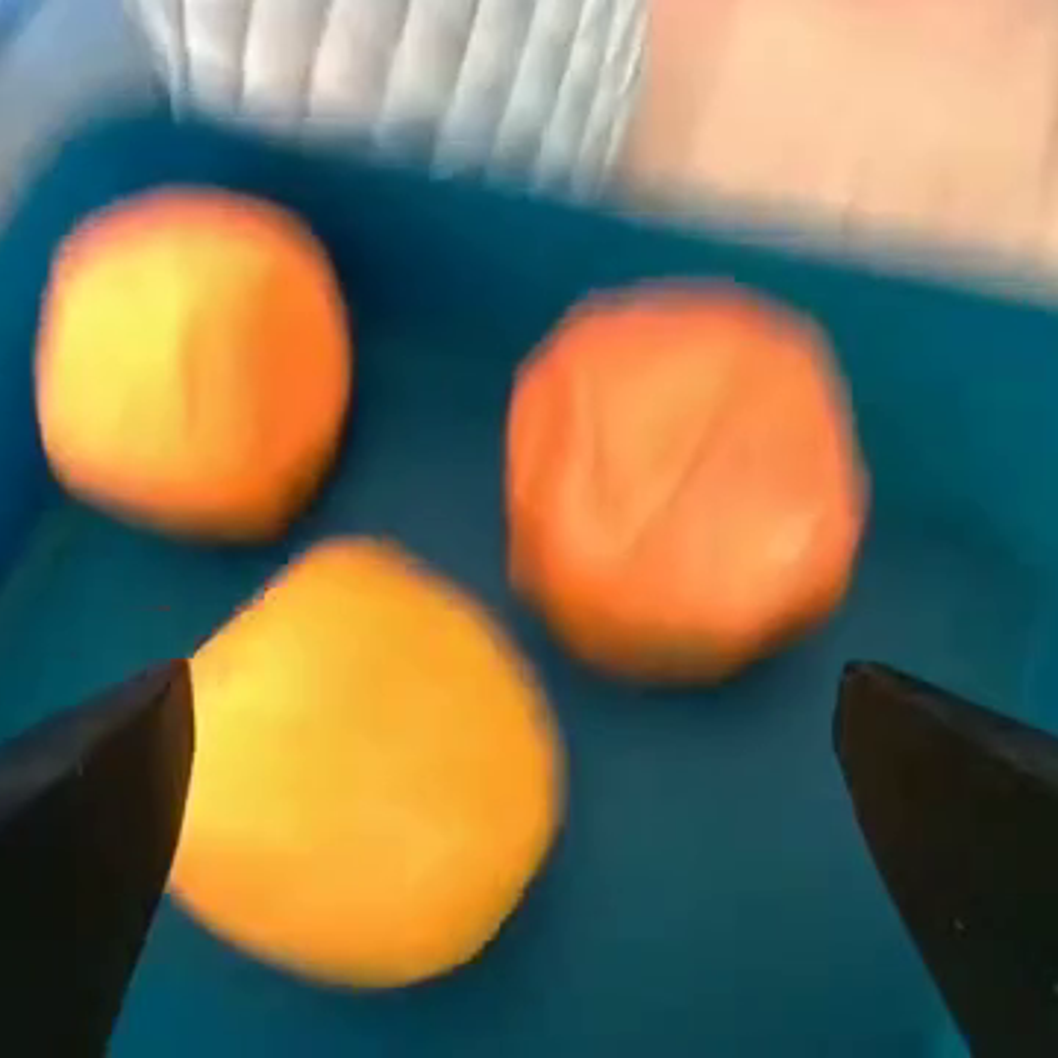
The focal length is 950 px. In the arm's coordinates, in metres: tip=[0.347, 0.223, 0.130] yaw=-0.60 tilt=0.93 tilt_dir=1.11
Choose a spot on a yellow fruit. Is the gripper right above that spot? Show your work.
Yellow fruit: pixel (377, 777)
Spot straight below the gripper: (547, 856)
Gap right in the picture ≈ -0.025 m
Gap up in the picture ≈ 0.007 m
Picture right, in the arm's axes = (cos(yaw), sin(yaw)) = (cos(-0.60), sin(-0.60)) = (0.825, -0.565)
Picture up, in the arm's axes = (-sin(yaw), cos(yaw)) = (0.565, 0.825)
Move = gap right · picture right + gap up · picture up = -0.025 · (0.825, -0.565) + 0.007 · (0.565, 0.825) = (-0.017, 0.020) m
Target = tip + move = (0.347, 0.223) + (-0.017, 0.020) = (0.330, 0.243) m
Length of the move = √((-0.017)² + 0.020²) = 0.026 m
Lined up (within 0.02 m)? 0.026 ≥ 0.02, so no
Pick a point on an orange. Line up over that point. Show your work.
Orange: pixel (192, 368)
Spot straight below the gripper: (547, 856)
Gap right in the picture ≈ -0.067 m
Gap up in the picture ≈ 0.097 m
Picture right, in the arm's axes = (cos(yaw), sin(yaw)) = (cos(-0.60), sin(-0.60)) = (0.825, -0.565)
Picture up, in the arm's axes = (-sin(yaw), cos(yaw)) = (0.565, 0.825)
Move = gap right · picture right + gap up · picture up = -0.067 · (0.825, -0.565) + 0.097 · (0.565, 0.825) = (0.000, 0.118) m
Target = tip + move = (0.347, 0.223) + (0.000, 0.118) = (0.347, 0.341) m
Length of the move = √(0.000² + 0.118²) = 0.118 m
Lined up to begin with (within 0.02 m)? 0.118 ≥ 0.02, so no
